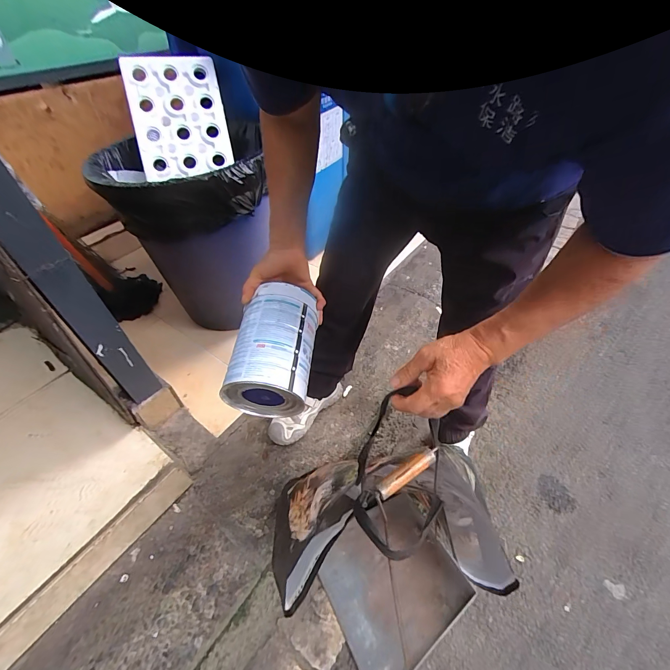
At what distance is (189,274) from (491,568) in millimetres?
1034

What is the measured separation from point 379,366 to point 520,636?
68.3 centimetres

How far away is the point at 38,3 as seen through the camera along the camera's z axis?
1095 mm

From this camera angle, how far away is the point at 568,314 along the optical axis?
34.7 centimetres

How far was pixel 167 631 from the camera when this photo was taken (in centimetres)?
66.8

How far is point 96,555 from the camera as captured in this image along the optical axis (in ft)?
2.287

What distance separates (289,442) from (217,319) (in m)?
0.534

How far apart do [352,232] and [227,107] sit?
0.711 metres

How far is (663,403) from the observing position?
3.192 ft

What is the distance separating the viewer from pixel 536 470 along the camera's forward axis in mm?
882

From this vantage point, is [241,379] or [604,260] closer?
[604,260]

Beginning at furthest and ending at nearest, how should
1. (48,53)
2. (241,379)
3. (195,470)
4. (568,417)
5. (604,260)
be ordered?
1. (48,53)
2. (568,417)
3. (195,470)
4. (241,379)
5. (604,260)

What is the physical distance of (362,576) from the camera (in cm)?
75.7

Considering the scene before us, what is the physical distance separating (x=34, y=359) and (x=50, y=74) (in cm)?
97.2

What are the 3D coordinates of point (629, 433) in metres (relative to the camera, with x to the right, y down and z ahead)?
(0.813, 0.273, 0.926)

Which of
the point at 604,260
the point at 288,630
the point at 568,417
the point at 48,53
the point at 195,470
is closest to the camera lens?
the point at 604,260

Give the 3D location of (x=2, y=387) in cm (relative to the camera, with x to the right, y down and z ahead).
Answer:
(-96.5, 15.3, 97.5)

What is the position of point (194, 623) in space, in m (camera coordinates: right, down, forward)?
(-0.286, 0.586, 0.682)

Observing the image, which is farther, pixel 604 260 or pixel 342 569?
pixel 342 569

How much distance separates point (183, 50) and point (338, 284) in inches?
38.11

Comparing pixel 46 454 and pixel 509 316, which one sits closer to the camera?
pixel 509 316

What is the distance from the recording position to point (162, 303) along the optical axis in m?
1.269

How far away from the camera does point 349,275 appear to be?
26.44 inches
